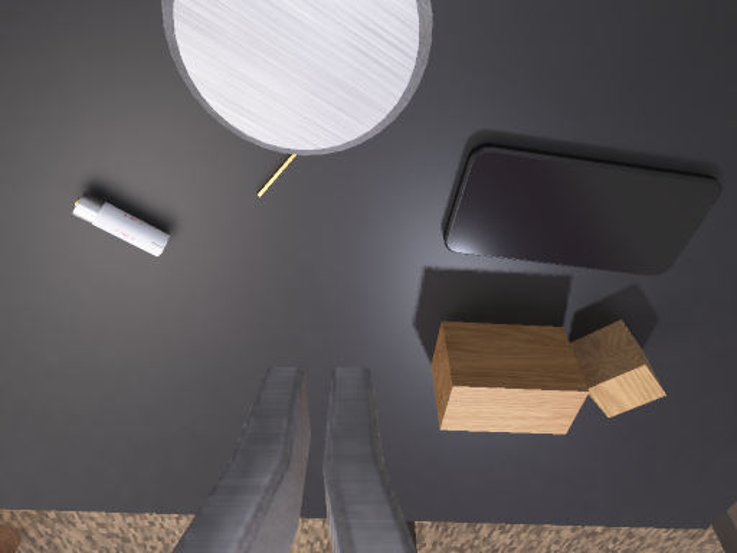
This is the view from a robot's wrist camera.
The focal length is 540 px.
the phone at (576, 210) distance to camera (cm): 30.8
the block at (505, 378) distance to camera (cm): 34.2
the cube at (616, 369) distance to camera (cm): 35.7
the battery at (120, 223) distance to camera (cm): 30.3
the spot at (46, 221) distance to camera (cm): 31.6
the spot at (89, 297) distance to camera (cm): 35.6
